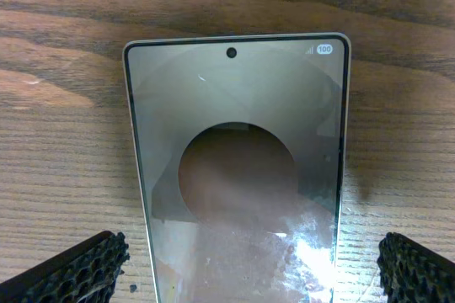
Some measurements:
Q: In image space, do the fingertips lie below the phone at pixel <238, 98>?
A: yes
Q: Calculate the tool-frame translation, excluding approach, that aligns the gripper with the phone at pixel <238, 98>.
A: left by 0.4 cm / up by 4.5 cm
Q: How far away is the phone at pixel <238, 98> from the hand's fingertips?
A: roughly 5.5 cm
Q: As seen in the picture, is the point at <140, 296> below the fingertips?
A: yes
